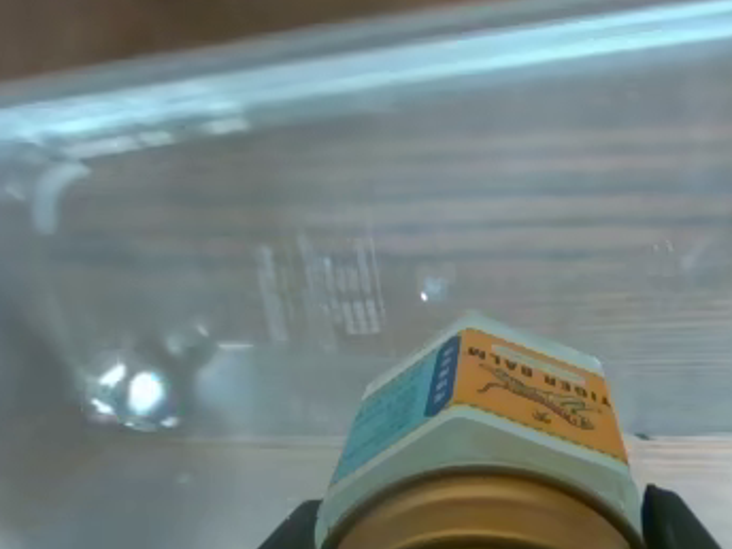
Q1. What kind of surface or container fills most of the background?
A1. A clear plastic container

Q2. Next: the surface at <550, 267> or the gold lid seen at <484, 545>, which is closer to the camera? Return JSON.
A2. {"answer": "gold lid seen at <484, 545>"}

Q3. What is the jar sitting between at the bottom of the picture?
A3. Two dark gripper fingers

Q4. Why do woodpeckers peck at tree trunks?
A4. They peck to find insects, carve out nest holes and communicate with other woodpeckers.

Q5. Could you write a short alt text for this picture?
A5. A small jar with a gold lid and an orange and blue label is held above a clear plastic container.

